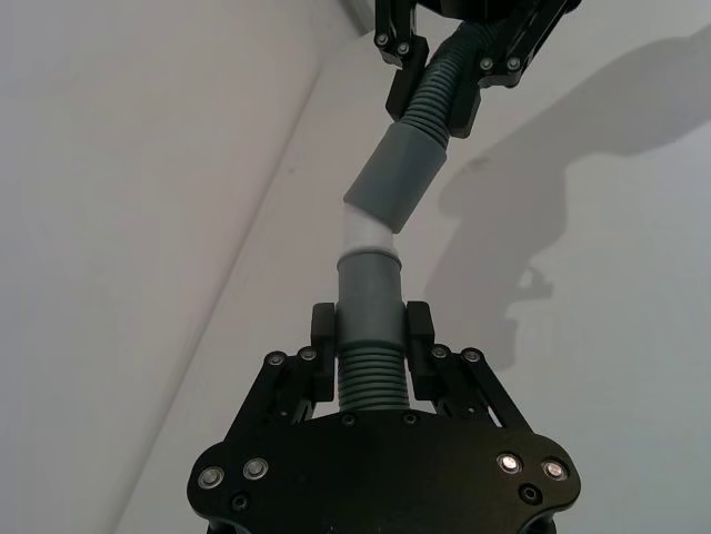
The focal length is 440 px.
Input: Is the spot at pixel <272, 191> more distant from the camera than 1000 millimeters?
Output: No
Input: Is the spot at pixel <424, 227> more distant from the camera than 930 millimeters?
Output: No
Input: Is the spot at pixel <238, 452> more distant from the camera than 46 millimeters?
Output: Yes
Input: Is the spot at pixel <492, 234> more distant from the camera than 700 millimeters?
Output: No
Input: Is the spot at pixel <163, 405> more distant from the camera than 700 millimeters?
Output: No
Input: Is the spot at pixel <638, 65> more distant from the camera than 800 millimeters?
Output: No
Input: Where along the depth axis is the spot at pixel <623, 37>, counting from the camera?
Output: Approx. 394 millimeters
